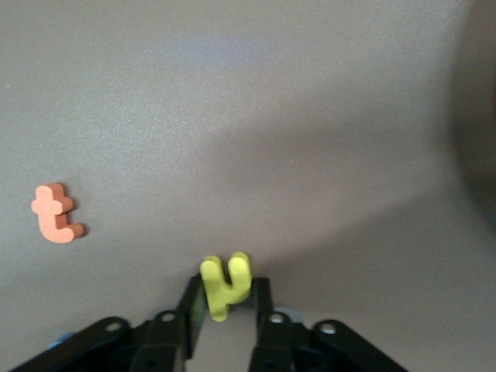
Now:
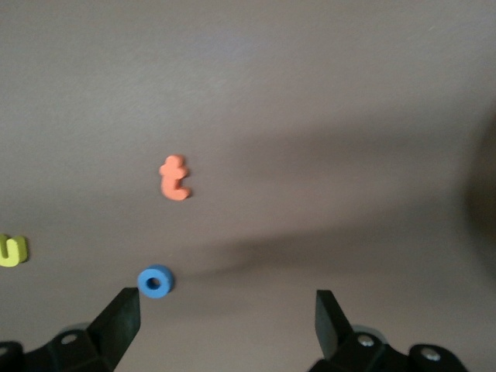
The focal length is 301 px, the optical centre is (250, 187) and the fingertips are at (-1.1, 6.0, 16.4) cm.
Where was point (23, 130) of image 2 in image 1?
out of view
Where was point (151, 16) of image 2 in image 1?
out of view
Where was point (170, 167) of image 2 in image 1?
[44, 200]
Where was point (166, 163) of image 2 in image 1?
[37, 197]
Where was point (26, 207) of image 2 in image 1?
out of view
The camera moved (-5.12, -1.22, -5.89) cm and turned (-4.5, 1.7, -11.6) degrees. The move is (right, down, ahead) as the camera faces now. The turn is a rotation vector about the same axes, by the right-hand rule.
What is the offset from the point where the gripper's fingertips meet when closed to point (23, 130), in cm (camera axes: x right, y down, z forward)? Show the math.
Match in image 1: out of view, so can't triangulate
Depth ≈ 21.6 cm
Right of the camera ≈ -16.5 cm
Down from the camera ≈ -4.1 cm
Offset = (right, down, depth) - fingertips = (-16.5, -4.1, 21.6) - (-1.1, 6.0, 16.4) = (-15.4, -10.1, 5.2) cm
Would the fingertips close on that exact spot? no
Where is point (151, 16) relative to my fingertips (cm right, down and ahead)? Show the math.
Match in image 1: out of view, so can't triangulate
Depth ≈ 19.0 cm
Right of the camera = (x - centre x) · depth / focal length = (151 - 250) · 19.0 / 301 = -6.2 cm
Down from the camera = (y - centre y) · depth / focal length = (16 - 187) · 19.0 / 301 = -10.8 cm
Offset = (right, down, depth) - fingertips = (-6.2, -10.8, 19.0) - (-1.1, 6.0, 16.4) = (-5.1, -16.8, 2.6) cm
Would the fingertips close on that exact spot? no
